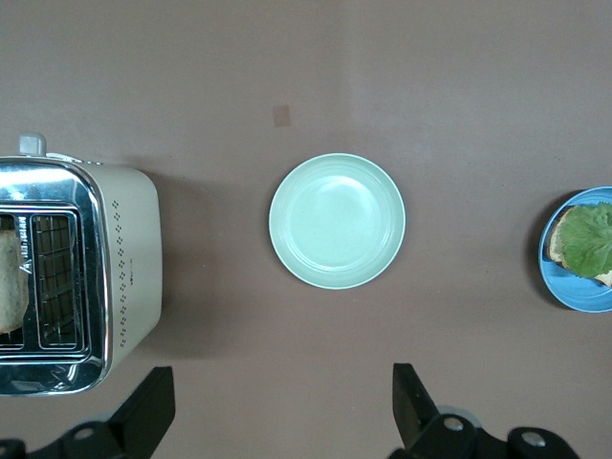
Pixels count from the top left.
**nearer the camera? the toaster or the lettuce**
the toaster

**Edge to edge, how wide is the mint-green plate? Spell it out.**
one hundred ninety-nine millimetres

